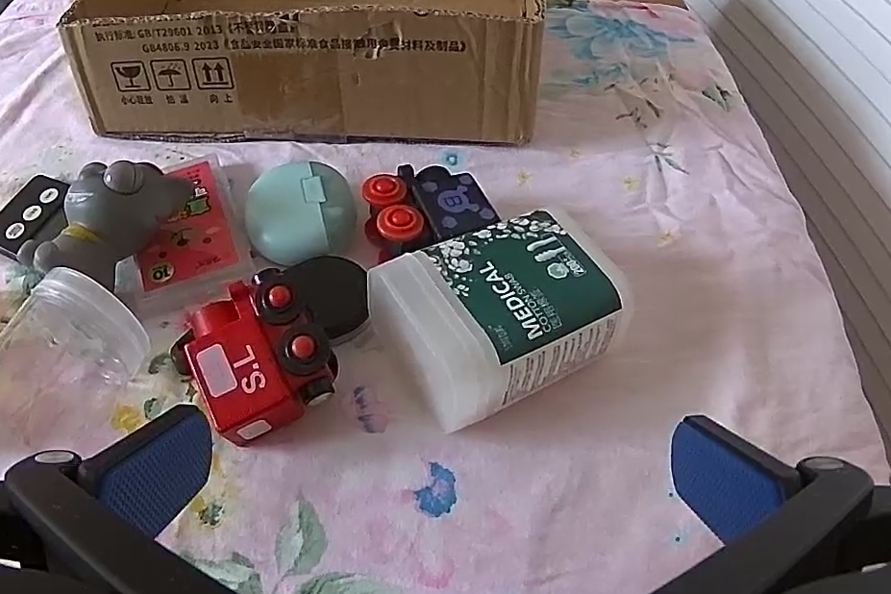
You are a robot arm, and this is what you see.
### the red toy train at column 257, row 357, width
0.048 m

